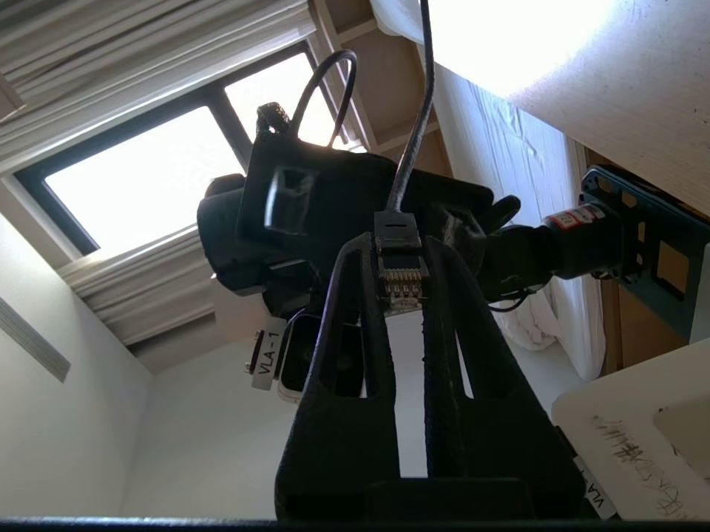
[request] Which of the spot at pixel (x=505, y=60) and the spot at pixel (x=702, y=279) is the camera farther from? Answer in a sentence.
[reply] Of the spot at pixel (x=505, y=60) and the spot at pixel (x=702, y=279), the more remote from the camera is the spot at pixel (x=505, y=60).
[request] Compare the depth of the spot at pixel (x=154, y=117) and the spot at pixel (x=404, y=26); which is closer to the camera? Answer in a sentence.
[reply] Looking at the spot at pixel (x=154, y=117) and the spot at pixel (x=404, y=26), what sits nearer the lens is the spot at pixel (x=404, y=26).
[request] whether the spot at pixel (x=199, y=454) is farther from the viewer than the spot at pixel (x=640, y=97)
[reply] yes
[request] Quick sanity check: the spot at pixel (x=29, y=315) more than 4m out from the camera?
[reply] no
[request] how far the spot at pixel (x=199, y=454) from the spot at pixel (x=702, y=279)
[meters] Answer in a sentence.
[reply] The direct distance between the spot at pixel (x=199, y=454) and the spot at pixel (x=702, y=279) works out to 2.73m.
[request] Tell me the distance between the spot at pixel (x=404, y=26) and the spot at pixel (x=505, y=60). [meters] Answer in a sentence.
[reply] Going straight from the spot at pixel (x=404, y=26) to the spot at pixel (x=505, y=60) covers 1.45m.
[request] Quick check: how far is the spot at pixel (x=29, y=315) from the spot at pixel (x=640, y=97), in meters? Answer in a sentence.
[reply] Taking depth into account, the spot at pixel (x=29, y=315) and the spot at pixel (x=640, y=97) are 2.93m apart.
